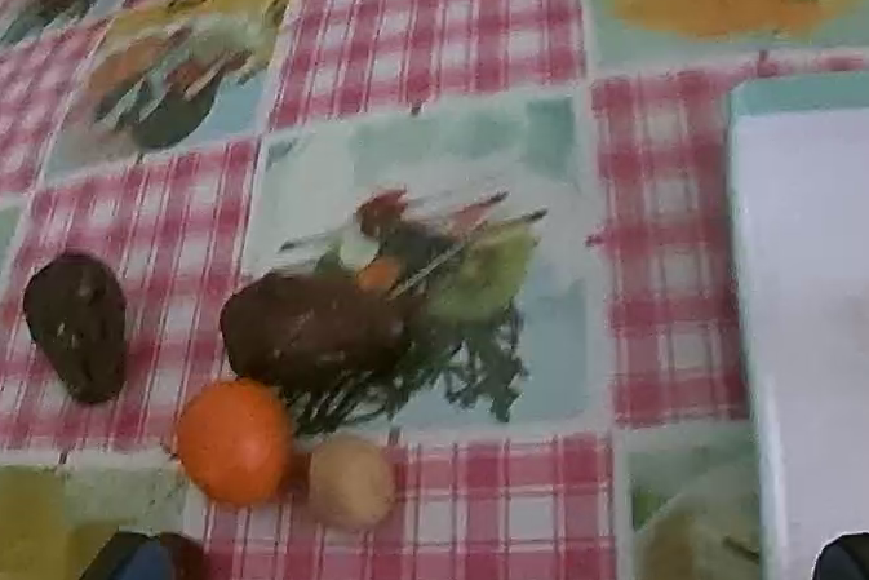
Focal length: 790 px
> In a left-to-right mirrored copy of this picture, which half holds the smaller orange fruit near (235, 424): right or left?
A) left B) right
B)
> With 12 o'clock as straight ahead, which is closer to the direction of the smaller orange fruit near (235, 424) for a viewer at the camera looking where it looks: 3 o'clock or 9 o'clock?
A) 3 o'clock B) 9 o'clock
B)
